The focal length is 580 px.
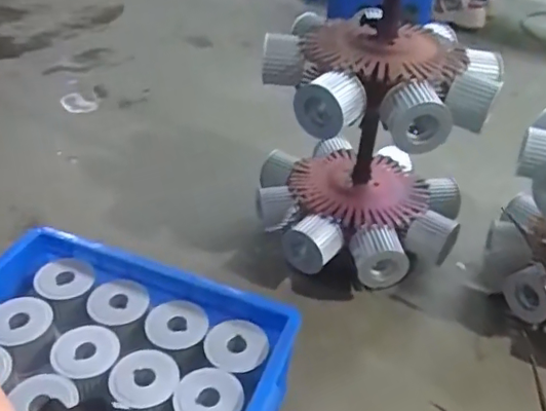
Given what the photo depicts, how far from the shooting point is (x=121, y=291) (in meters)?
0.76

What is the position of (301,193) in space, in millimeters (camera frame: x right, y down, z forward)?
(47, -19, 962)

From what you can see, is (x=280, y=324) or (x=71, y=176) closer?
(x=280, y=324)

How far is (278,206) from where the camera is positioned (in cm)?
95.7

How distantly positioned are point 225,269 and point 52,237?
0.29m

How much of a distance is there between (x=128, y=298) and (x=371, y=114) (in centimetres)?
43.1

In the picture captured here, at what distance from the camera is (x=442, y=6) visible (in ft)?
5.84

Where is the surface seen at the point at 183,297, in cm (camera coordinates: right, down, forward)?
(-11.7, 11.9, 75.7)

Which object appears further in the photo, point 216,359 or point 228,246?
point 228,246

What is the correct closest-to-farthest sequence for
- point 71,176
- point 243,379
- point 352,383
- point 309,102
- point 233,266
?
point 243,379 → point 309,102 → point 352,383 → point 233,266 → point 71,176

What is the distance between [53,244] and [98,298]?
0.365ft

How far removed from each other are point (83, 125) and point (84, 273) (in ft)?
2.31

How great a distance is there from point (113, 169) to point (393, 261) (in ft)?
2.20

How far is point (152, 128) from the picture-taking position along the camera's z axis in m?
1.28

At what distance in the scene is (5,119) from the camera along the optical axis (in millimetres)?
1372

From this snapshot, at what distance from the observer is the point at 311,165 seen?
100.8cm

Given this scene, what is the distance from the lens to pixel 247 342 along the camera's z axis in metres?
0.71

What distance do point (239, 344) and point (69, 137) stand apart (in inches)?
33.45

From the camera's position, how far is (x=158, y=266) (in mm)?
779

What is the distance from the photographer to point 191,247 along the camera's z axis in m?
1.02

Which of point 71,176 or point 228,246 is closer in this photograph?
point 228,246

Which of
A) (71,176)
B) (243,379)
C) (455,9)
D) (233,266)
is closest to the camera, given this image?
(243,379)

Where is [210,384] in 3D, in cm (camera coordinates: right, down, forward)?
(-7.0, 20.3, 66.1)
